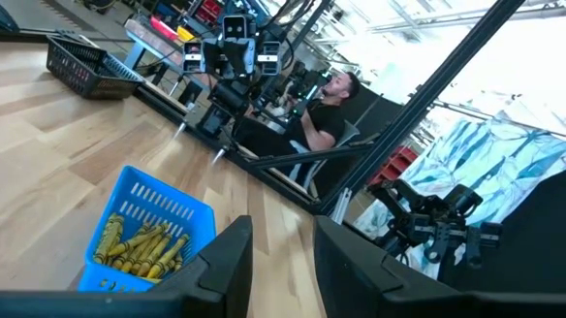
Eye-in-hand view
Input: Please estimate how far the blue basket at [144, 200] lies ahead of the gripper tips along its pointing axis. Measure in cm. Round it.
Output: ~23 centimetres.
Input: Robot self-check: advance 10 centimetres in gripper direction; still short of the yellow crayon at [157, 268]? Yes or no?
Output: Yes.
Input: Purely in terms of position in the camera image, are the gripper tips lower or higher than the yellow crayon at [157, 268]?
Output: Higher.
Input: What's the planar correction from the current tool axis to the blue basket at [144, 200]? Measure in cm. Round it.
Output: Left: 14 centimetres, then down: 9 centimetres.
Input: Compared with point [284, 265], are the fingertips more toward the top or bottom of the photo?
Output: Top.
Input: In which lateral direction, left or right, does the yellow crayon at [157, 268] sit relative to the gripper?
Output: Left.
